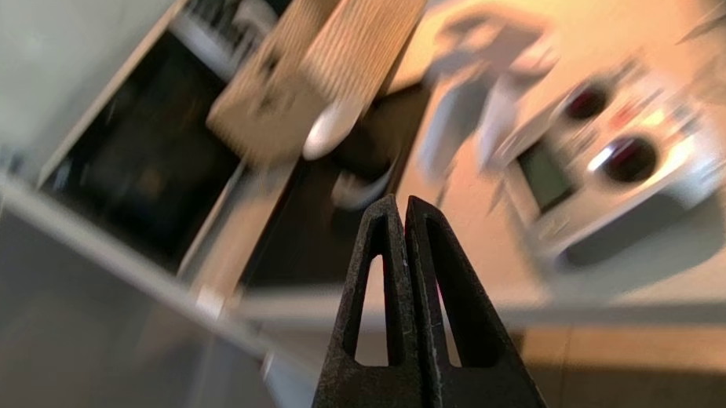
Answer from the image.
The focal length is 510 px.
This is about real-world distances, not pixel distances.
Length of the straight line joining pixel (326,88) and pixel (50,194)? Tell me briefly.

Straight-line distance, pixel (326,88) to pixel (50,194): 18.6 inches.

Distance from camera to pixel (220,200): does it exceed 60 inches?

No

What's the z-distance of pixel (95,296) from the camera? Use a full sentence.

Pixel (95,296) sits 24.6 inches from the camera.

Which is farther out, pixel (345,234) or pixel (50,194)? Use a full sentence.

Of pixel (345,234) and pixel (50,194), the more remote from the camera is pixel (50,194).

